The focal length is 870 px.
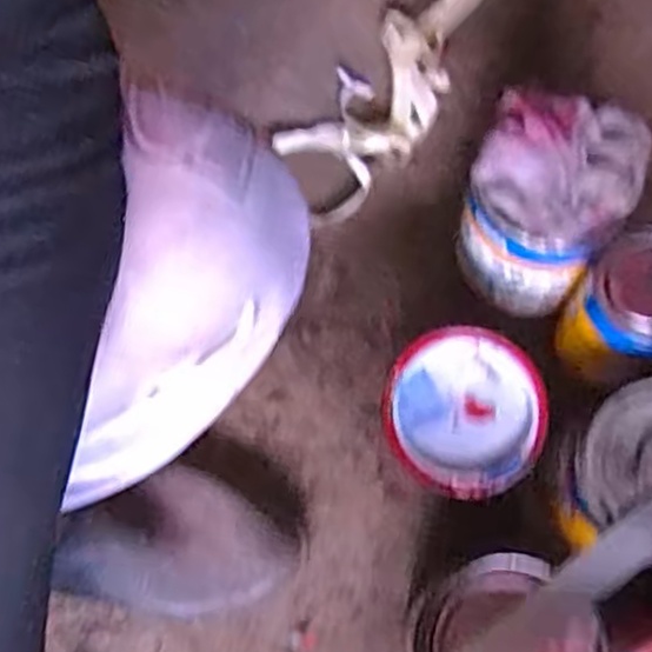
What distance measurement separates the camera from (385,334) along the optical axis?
67.1cm

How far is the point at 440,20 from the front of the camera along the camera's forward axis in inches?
29.40

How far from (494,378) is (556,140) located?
0.504 ft

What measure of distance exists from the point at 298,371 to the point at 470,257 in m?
0.159

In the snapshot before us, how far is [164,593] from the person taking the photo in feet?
1.922

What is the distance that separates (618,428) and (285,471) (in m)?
0.239

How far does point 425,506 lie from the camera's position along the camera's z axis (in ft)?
2.079

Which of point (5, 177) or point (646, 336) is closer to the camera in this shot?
point (5, 177)

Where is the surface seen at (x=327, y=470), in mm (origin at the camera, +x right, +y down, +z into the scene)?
(1, 107, 643)

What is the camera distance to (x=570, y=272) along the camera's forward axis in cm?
58.5

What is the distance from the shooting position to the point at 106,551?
0.580m

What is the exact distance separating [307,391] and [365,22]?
1.086 ft

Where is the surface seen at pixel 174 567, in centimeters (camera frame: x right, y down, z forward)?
(-10.2, 16.4, 58.6)

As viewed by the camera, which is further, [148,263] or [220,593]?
[220,593]

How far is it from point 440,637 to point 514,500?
16.5cm

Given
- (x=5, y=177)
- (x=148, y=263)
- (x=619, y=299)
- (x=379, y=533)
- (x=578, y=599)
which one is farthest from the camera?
(x=379, y=533)

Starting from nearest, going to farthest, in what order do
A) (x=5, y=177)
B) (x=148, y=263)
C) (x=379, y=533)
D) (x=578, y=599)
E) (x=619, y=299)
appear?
(x=5, y=177)
(x=148, y=263)
(x=578, y=599)
(x=619, y=299)
(x=379, y=533)

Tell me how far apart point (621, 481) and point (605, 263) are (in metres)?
0.137

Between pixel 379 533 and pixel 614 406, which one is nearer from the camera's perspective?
pixel 614 406

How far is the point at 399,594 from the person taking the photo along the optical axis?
61.8 centimetres

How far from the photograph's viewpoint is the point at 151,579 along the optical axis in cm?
58.5

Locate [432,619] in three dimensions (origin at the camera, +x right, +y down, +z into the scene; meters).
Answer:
(0.061, 0.168, 0.496)

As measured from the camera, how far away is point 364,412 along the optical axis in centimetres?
65.8
